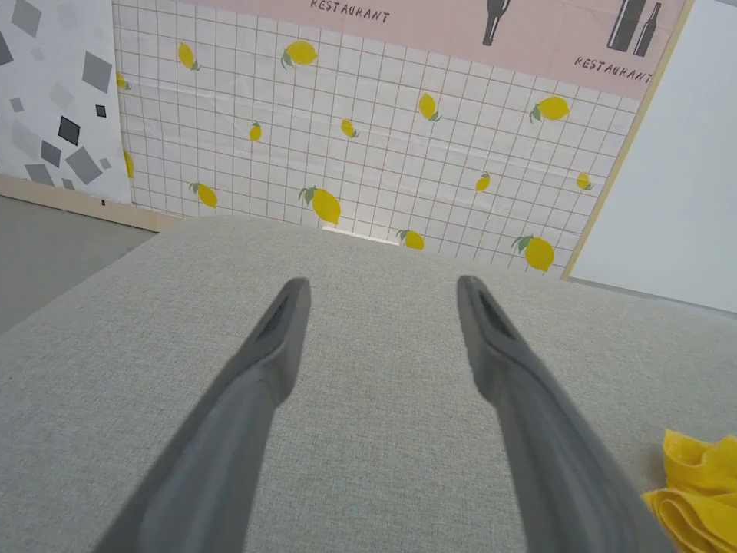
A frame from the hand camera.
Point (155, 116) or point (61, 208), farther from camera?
point (61, 208)
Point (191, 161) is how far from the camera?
1015 millimeters
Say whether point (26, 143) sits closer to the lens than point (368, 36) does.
no
